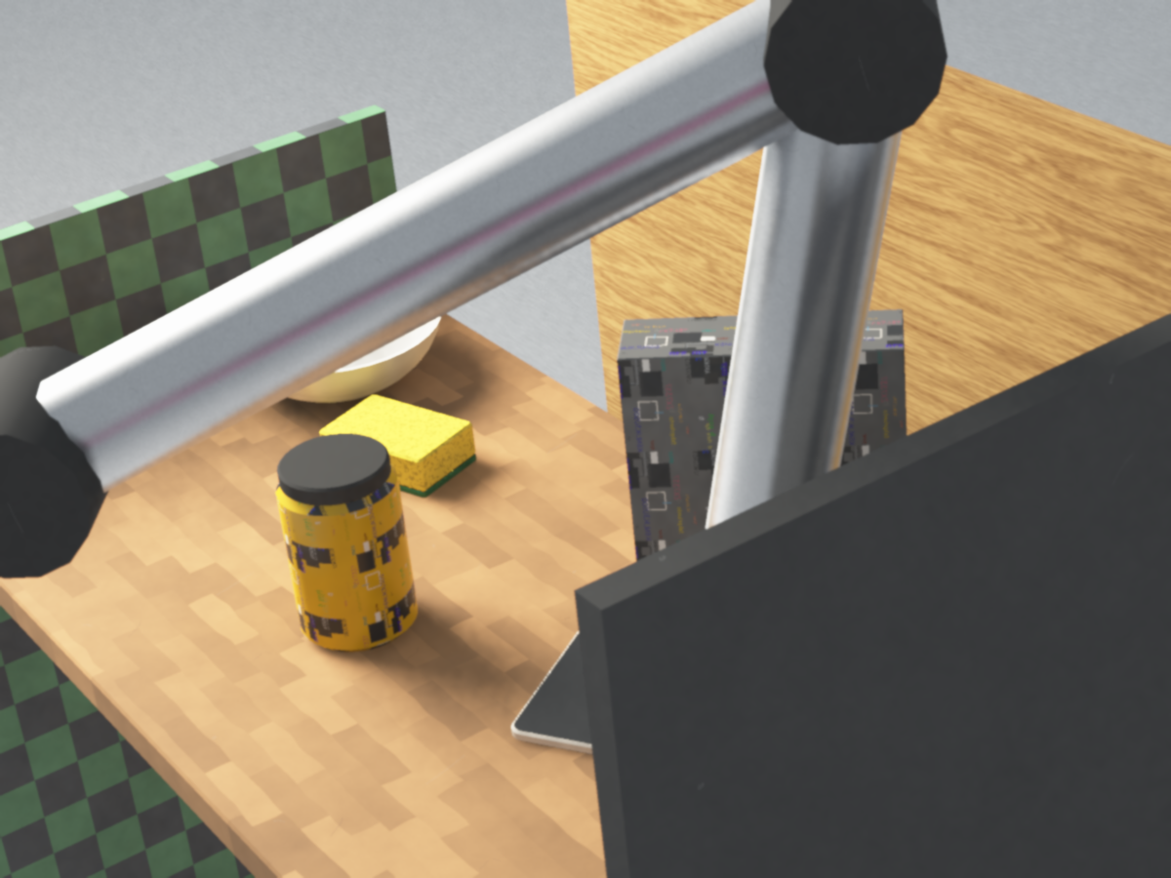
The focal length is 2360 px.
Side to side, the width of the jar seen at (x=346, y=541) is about 0.1 m.
